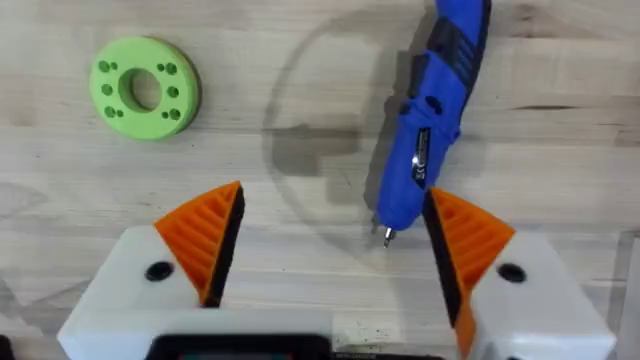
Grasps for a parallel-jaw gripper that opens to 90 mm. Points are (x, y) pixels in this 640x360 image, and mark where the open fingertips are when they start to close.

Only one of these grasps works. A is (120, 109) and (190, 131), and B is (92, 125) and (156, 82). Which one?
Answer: B

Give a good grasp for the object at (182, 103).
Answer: [[134, 25], [149, 84]]

